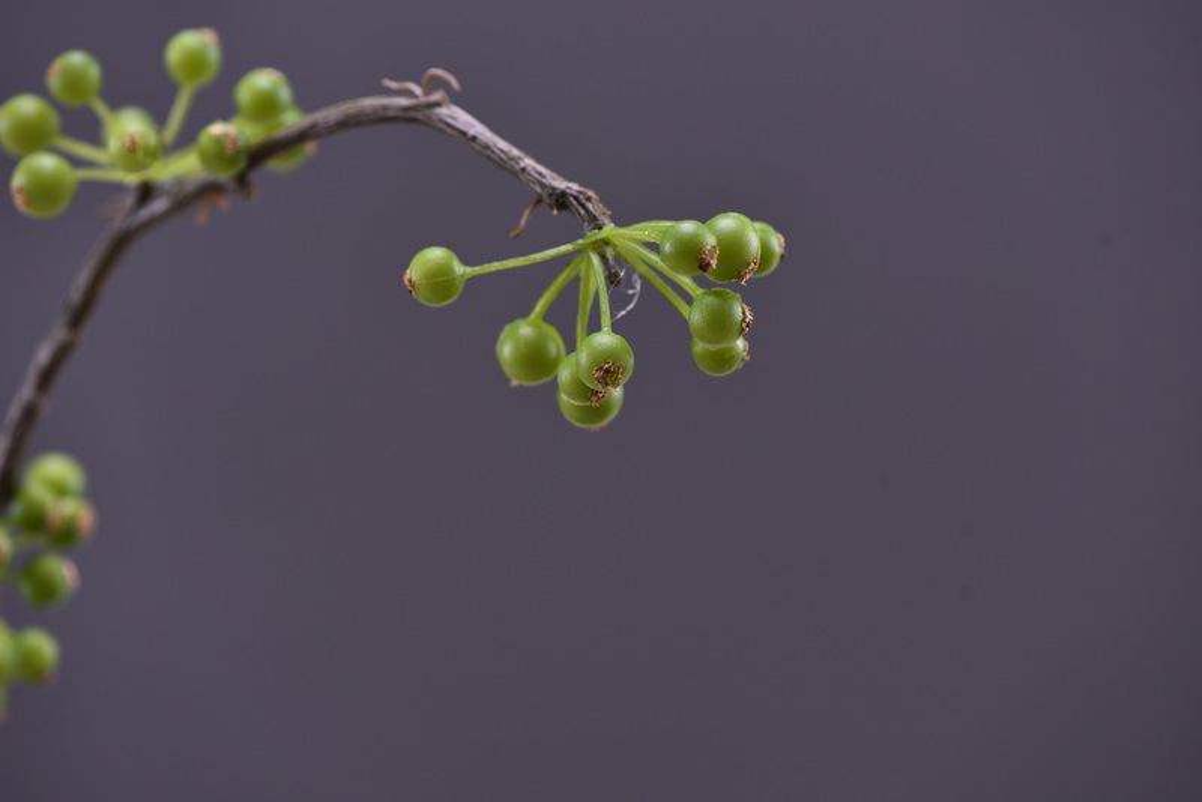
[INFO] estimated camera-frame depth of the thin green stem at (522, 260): 0.158 m
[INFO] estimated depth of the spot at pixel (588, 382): 0.162 m
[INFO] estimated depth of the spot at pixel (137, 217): 0.200 m
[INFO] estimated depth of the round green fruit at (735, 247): 0.159 m
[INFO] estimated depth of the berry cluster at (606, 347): 0.160 m
